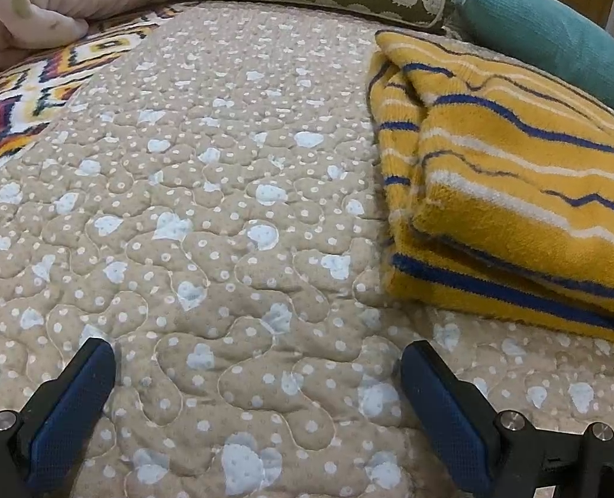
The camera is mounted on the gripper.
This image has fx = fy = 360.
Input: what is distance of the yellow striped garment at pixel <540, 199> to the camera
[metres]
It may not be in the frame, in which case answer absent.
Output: Around 0.108 m.
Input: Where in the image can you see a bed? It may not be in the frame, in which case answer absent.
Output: <203, 259>
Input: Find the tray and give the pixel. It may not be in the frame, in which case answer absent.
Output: absent
